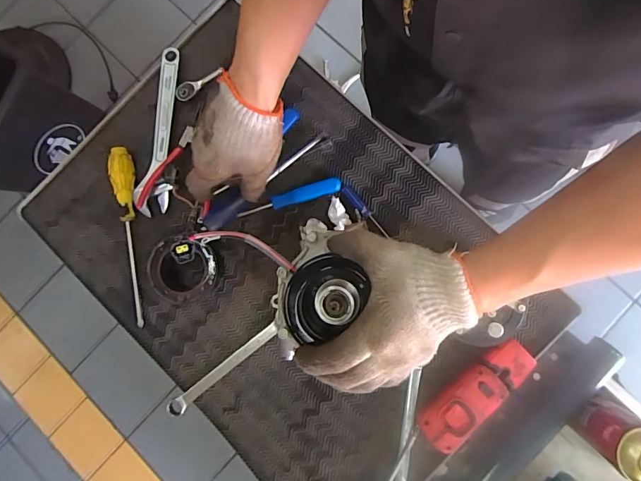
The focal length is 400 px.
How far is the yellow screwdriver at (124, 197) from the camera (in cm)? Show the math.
Opposite edges: (126, 147), (137, 325)
True span across the line of sight ≈ 25.1 cm
Span in the image = √((137 - 126)² + (325 - 147)²) = 178 px
Depth = focal length × true span / span in the image = 400 × 25.1 / 178 = 56.4 cm
